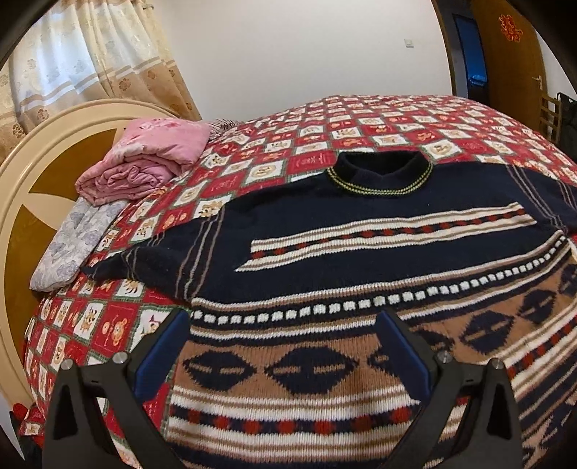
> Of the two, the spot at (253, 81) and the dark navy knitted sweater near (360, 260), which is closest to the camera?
dark navy knitted sweater near (360, 260)
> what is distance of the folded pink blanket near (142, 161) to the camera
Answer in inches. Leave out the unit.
23.9
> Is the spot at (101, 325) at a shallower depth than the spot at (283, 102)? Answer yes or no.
Yes.
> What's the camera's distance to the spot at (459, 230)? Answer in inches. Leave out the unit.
8.0
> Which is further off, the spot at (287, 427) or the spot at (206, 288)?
spot at (206, 288)
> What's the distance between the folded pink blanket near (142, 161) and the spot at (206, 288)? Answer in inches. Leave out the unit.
25.1
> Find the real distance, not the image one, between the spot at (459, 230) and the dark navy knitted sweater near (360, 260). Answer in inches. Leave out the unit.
5.2
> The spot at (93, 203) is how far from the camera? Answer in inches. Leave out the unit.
24.3
